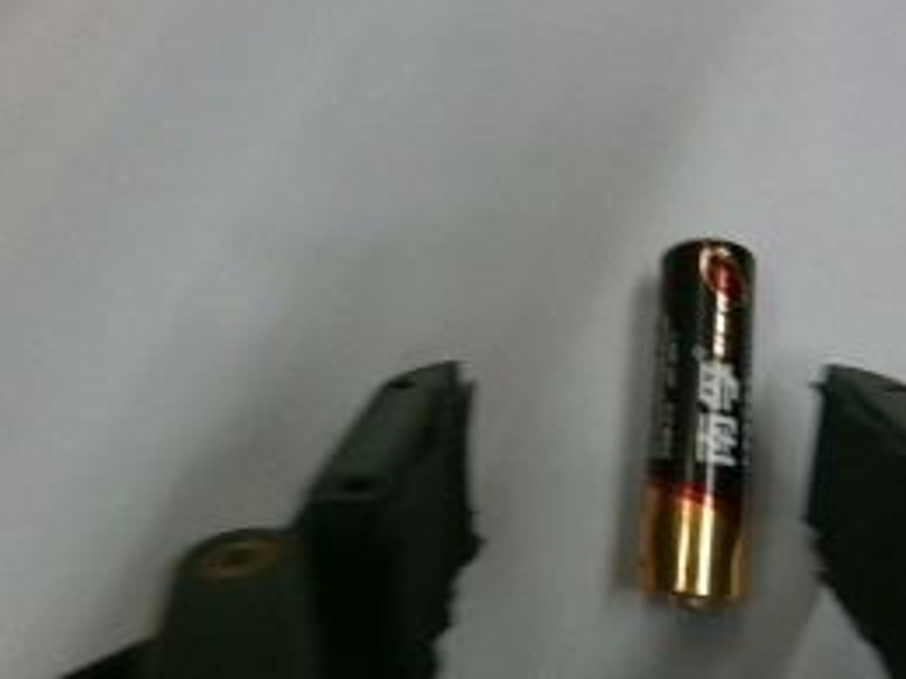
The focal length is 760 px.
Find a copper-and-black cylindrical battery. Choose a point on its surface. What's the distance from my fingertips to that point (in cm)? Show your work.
Where the fingertips would meet: at (639, 443), depth: about 11.2 cm
Copper-and-black cylindrical battery: at (690, 561), depth: about 9.8 cm
Ahead = object depth - fingertip depth = 9.8 - 11.2 = -1.4 cm
Right of the fingertips: about 0.5 cm
Down from the fingertips: about 1.4 cm
Total distance = sqrt(ahead^2 + right^2 + down^2) = sqrt((-1.4)^2 + 0.5^2 + 1.4^2) = 2.0 cm
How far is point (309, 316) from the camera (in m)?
0.119
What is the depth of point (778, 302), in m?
0.116
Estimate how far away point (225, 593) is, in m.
0.061
